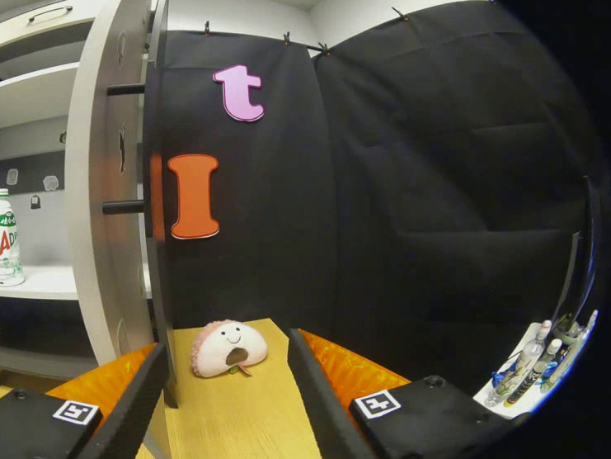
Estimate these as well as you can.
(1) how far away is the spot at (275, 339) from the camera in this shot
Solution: Depth: 83.1 centimeters.
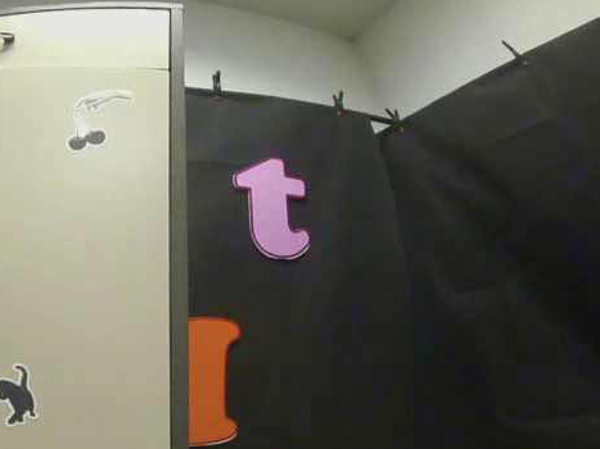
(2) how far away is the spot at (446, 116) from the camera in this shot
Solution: Depth: 113.4 centimeters.
